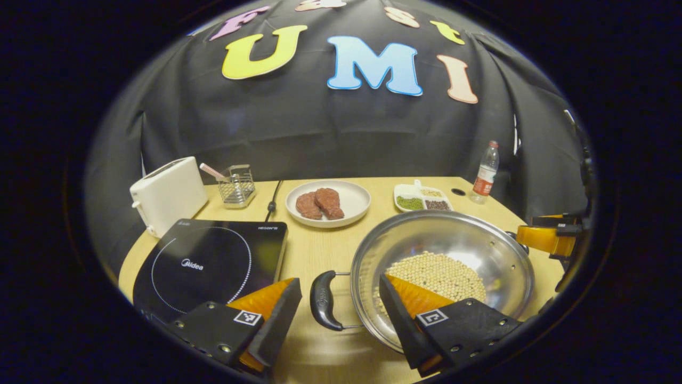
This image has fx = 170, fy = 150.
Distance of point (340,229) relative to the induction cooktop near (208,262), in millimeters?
Just about 271 mm.

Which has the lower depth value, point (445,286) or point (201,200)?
It looks like point (445,286) is nearer.

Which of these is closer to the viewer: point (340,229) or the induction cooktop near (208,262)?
The induction cooktop near (208,262) is the nearer one.

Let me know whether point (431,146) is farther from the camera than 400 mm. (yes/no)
yes

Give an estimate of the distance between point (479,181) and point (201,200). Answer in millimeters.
Somewhere around 882 mm.

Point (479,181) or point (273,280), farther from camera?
My answer is point (479,181).

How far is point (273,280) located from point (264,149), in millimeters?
About 535 mm, straight-line.

